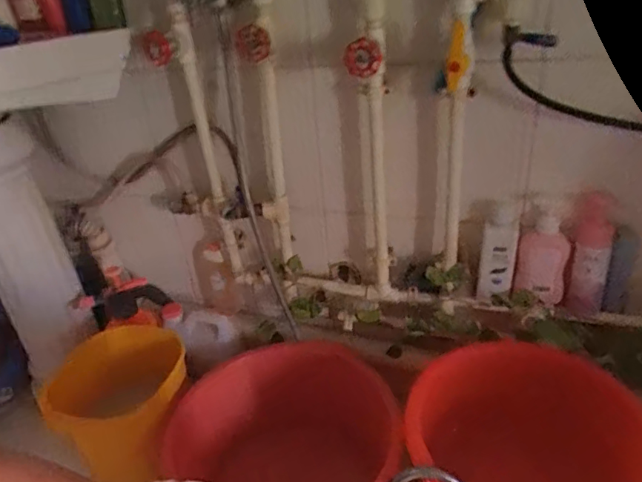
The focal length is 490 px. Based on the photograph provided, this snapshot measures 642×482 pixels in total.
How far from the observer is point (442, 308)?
80.8cm

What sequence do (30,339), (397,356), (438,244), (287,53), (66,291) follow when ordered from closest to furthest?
(287,53) < (438,244) < (397,356) < (30,339) < (66,291)

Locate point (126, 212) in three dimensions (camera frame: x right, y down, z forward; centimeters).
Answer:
(-40.8, -6.0, 102.0)

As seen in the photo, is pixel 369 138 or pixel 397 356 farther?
pixel 397 356

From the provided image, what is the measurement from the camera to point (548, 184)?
0.747 m

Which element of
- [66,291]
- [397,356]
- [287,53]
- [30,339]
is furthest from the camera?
[66,291]

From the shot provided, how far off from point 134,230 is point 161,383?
38.3 centimetres

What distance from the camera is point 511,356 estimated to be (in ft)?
2.451

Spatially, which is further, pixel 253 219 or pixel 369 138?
pixel 253 219

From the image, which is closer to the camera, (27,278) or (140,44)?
(140,44)

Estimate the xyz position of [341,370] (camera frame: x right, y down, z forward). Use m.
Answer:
(0.037, 0.233, 0.874)

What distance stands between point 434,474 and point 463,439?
156 millimetres

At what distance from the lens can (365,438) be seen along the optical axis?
80.5cm

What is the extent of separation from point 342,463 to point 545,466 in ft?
0.998

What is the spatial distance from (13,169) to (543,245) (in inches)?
33.24

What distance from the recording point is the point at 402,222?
81.0 centimetres

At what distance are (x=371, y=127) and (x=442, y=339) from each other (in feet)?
1.389

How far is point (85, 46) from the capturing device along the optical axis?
699 mm

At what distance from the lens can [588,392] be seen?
72.0cm

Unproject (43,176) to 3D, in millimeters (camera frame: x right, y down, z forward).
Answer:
(-663, -153, 1161)

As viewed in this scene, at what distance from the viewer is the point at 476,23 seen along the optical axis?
1.959ft

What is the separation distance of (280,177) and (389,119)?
8.13 inches

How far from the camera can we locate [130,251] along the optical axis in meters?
1.095
